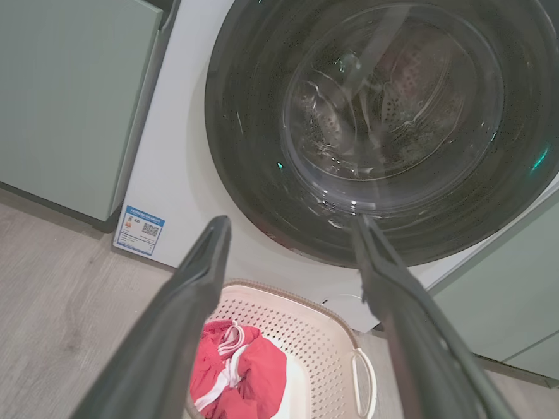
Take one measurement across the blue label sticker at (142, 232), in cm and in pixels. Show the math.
Real size ≈ 6.9 cm
Edge pixels: (122, 224), (157, 238)
Apparent size = sqrt((157 - 122)^2 + (238 - 224)^2) = 38 px
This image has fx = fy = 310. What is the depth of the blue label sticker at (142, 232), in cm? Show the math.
Depth = focal length * real size / apparent size = 310 * 6.9 / 38 = 56.3 cm
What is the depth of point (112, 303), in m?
0.565
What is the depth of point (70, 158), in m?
0.492
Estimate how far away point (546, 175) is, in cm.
43.0
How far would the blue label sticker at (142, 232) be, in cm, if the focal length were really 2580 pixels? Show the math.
Depth = focal length * real size / apparent size = 2580 * 6.9 / 38 = 468.5 cm
